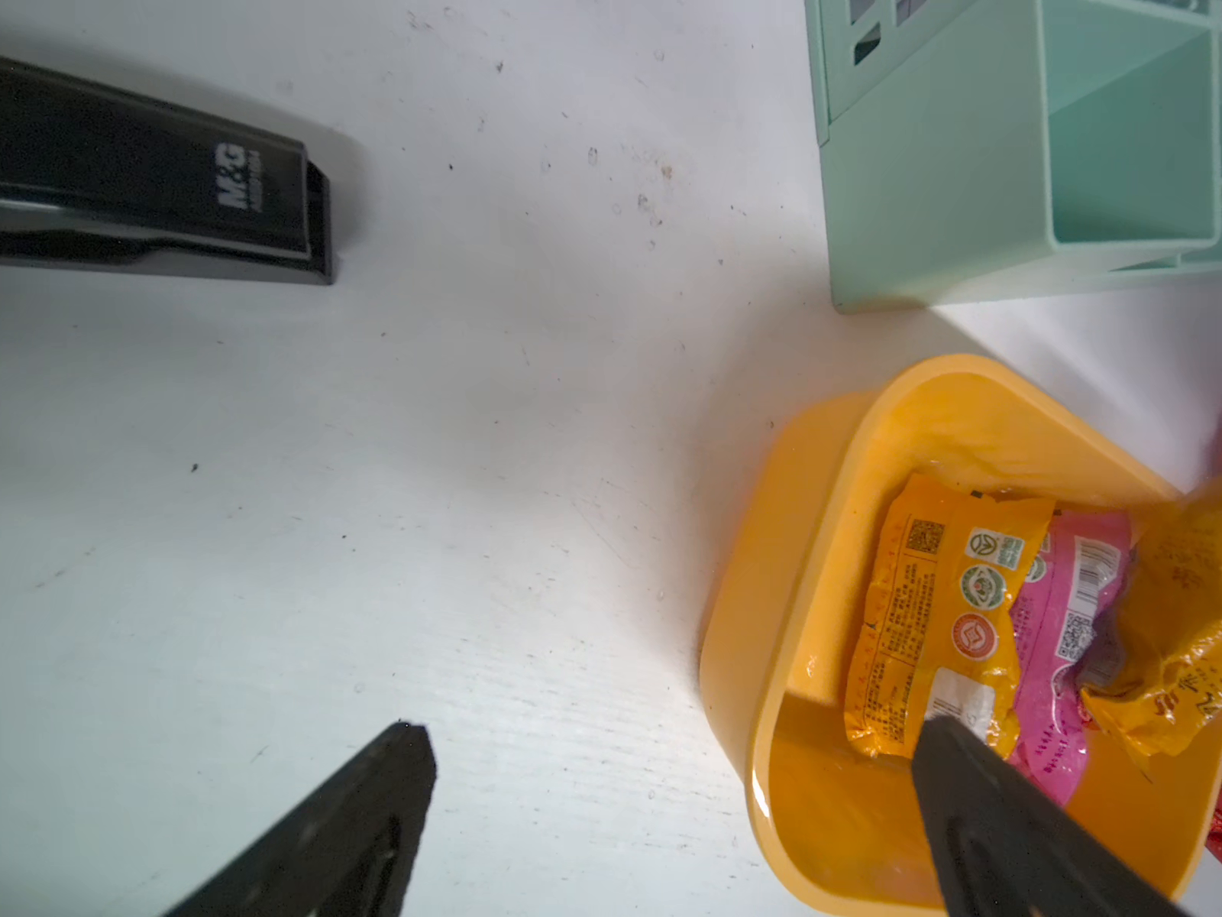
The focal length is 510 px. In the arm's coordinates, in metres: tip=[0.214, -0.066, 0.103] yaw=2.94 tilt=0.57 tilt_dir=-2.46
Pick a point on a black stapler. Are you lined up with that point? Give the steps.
Black stapler: at (134, 182)
Going straight down, the gripper lands at: (579, 595)
Error right in the picture ≈ -0.099 m
Error up in the picture ≈ 0.104 m
Picture right, in the arm's axes = (cos(yaw), sin(yaw)) = (cos(2.94), sin(2.94)) = (-0.980, 0.200)
Picture up, in the arm's axes = (-sin(yaw), cos(yaw)) = (-0.200, -0.980)
Move = error right × picture right + error up × picture up = -0.099 × (-0.980, 0.200) + 0.104 × (-0.200, -0.980) = (0.076, -0.122) m
Goal = tip + move = (0.214, -0.066) + (0.076, -0.122) = (0.290, -0.188) m
Distance to move = √(0.076² + (-0.122)²) = 0.144 m
Lined up (within 0.02 m)? 0.144 ≥ 0.02, so no
